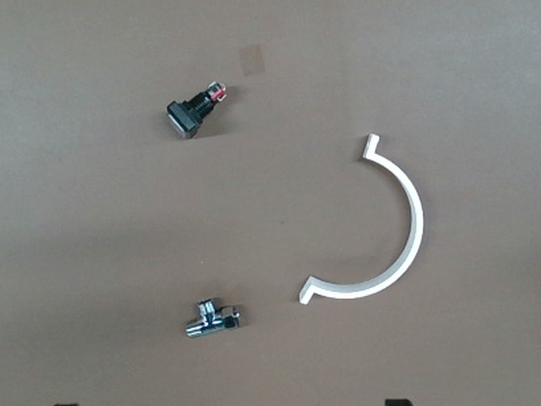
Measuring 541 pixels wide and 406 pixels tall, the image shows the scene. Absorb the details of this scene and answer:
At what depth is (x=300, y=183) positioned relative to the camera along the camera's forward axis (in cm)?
55.9

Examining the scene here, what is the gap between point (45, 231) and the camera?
57.7cm

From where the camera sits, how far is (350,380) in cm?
58.3

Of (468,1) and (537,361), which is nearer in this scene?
(468,1)

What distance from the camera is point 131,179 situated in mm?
567

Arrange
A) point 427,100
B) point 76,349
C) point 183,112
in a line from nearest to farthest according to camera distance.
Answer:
point 183,112 → point 427,100 → point 76,349

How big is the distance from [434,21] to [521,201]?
211 mm

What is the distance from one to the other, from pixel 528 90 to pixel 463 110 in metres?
0.069

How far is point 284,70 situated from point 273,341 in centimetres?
29.9

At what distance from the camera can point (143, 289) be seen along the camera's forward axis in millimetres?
581

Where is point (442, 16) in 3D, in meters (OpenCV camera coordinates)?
(0.177, -0.191, 0.533)

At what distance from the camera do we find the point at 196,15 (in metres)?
0.543

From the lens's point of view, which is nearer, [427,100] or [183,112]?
[183,112]

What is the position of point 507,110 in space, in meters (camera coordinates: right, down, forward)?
(0.248, -0.096, 0.541)

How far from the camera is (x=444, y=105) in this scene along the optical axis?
0.543 metres

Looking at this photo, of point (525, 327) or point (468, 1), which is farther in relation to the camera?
point (525, 327)

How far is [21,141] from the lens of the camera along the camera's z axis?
0.567 meters

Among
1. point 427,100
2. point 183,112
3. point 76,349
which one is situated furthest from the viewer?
point 76,349

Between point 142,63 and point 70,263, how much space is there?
23.8 centimetres

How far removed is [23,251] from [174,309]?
0.185 m

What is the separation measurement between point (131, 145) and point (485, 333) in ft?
1.459

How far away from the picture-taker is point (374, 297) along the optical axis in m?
0.570

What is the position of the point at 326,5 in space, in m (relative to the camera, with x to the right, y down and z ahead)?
(0.058, -0.203, 0.537)
